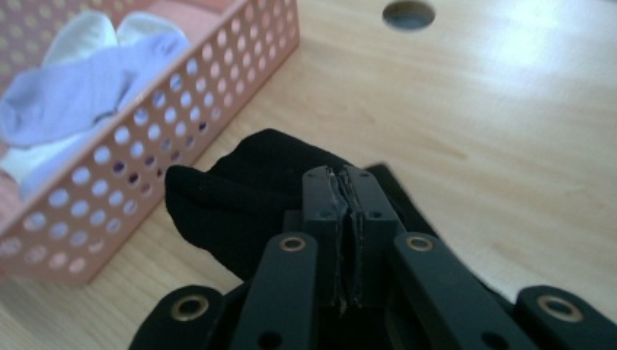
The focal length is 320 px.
The basket at pixel column 219, row 86 is at a depth of 9.2 inches.
In this image, the depth of the surface at column 572, row 149 is roughly 8.6 inches.
The depth of the worktop at pixel column 510, row 145 is 8.9 inches.
The z-distance from the camera to the surface at column 531, row 177 is 8.4 inches.
From where the picture was taken, the surface at column 472, row 31 is about 11.2 inches away.
The estimated depth of the surface at column 172, row 251 from the camera is 8.5 inches.
